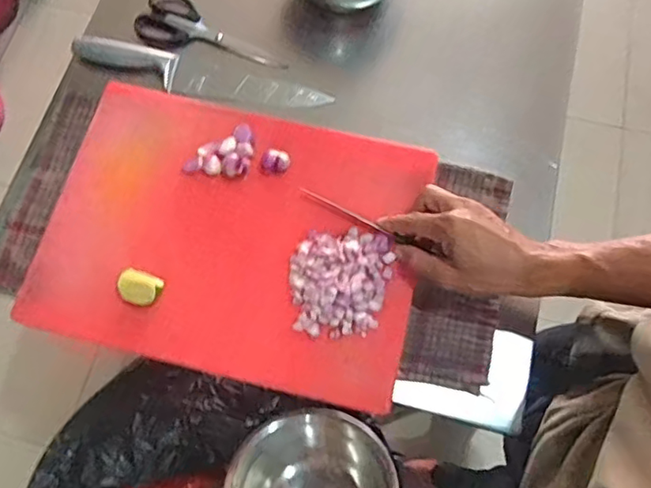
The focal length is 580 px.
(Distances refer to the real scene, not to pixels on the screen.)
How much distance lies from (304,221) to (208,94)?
21.2 centimetres

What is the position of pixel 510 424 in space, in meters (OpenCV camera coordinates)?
(0.182, 0.178, 0.583)

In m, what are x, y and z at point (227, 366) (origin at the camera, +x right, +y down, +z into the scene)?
(-0.097, 0.121, 0.570)

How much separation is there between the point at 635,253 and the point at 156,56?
1.813 ft

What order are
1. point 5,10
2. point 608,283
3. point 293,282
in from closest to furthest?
point 608,283
point 293,282
point 5,10

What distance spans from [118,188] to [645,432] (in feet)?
1.711

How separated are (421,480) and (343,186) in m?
0.866

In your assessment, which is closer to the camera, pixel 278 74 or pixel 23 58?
pixel 278 74

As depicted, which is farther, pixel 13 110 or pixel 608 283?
pixel 13 110

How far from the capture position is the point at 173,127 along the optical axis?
650 mm

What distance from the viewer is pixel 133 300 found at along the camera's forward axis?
567 mm

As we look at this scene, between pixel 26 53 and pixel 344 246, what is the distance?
1.604 meters

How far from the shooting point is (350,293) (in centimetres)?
57.3

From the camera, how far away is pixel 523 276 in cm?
52.1

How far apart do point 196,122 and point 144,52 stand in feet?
0.410

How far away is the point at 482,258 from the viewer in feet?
1.745

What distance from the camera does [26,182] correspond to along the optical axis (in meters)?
0.636

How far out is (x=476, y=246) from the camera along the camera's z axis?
533mm

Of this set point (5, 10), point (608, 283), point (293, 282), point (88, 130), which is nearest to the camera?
point (608, 283)

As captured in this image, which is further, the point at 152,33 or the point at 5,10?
the point at 5,10

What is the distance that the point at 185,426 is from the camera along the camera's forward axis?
31.08 inches

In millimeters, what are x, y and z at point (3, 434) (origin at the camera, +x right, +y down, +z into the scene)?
(-774, 459, 1363)

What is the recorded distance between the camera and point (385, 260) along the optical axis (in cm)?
60.2
